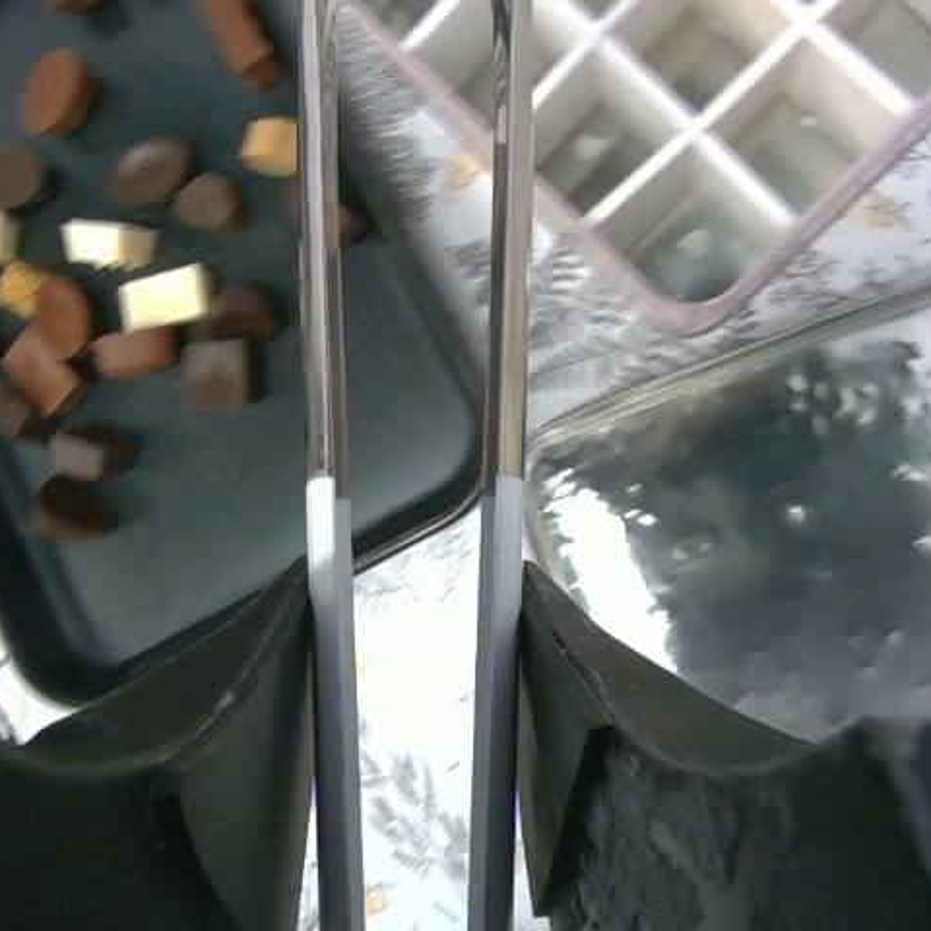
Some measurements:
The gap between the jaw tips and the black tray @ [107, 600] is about 27.2 centimetres.
